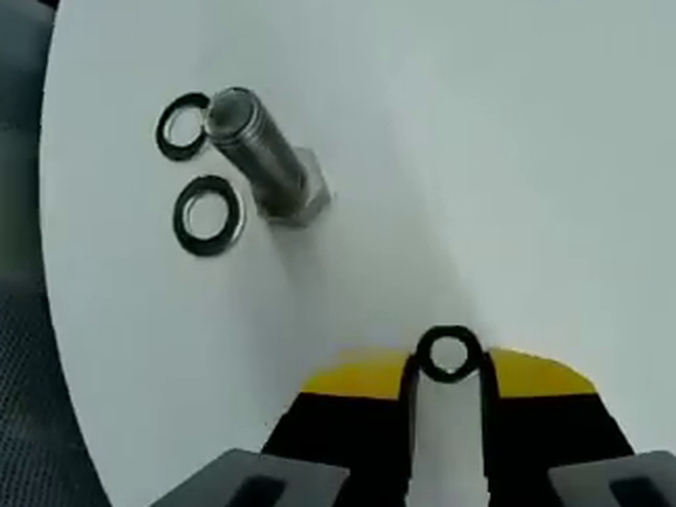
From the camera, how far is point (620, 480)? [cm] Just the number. 5.2
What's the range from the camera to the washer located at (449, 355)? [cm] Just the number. 16.1
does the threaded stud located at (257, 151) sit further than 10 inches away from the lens no
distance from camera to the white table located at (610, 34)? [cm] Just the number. 17.1
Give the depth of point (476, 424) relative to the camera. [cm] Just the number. 15.5
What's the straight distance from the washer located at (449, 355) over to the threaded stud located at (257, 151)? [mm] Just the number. 100
